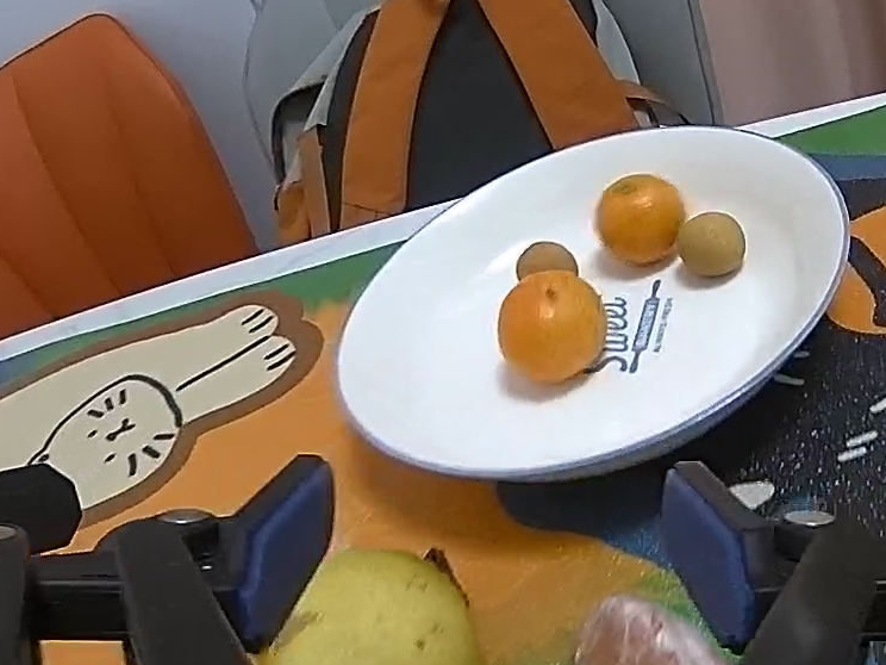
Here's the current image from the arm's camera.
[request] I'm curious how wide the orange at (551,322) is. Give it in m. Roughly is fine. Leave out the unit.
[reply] 0.04
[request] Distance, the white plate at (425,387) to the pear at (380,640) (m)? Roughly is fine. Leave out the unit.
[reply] 0.15
